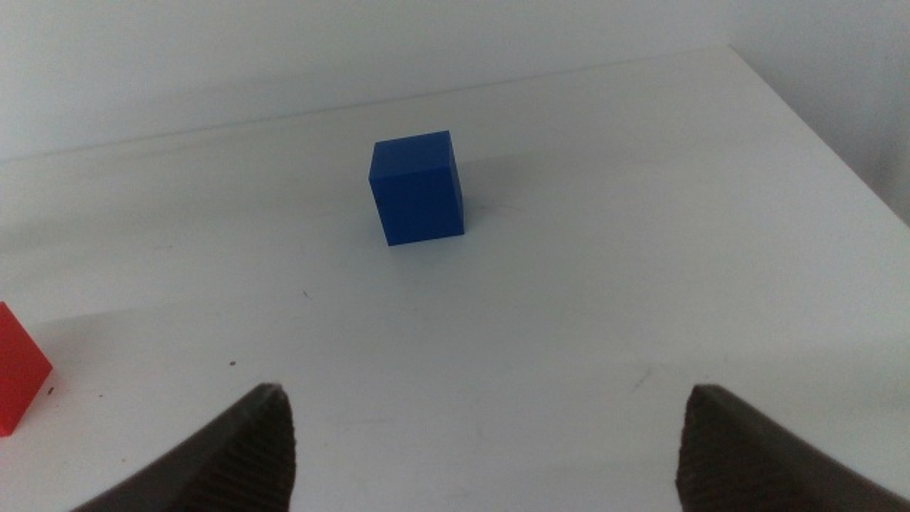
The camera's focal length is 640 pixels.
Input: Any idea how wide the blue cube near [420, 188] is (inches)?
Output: 2.1 in
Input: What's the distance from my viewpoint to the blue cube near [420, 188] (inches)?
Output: 15.7 in
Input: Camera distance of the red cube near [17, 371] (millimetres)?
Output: 349 mm
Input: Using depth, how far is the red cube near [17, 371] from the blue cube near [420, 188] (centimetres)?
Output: 24.4 cm
